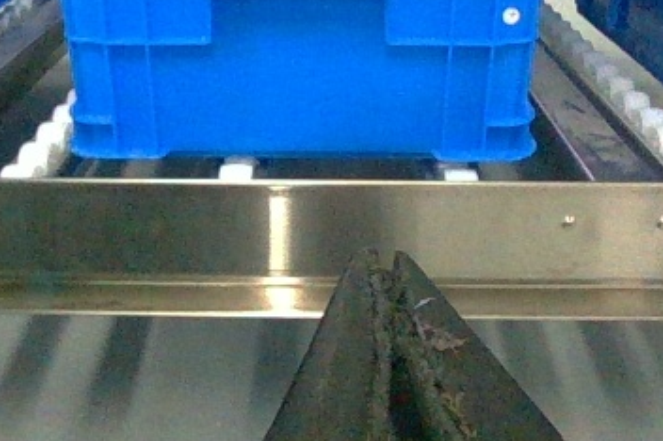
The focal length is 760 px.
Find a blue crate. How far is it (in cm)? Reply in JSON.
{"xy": [262, 6], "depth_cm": 46.5}
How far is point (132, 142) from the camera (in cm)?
51.0
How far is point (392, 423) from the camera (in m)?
0.081
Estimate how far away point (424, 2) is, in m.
0.462
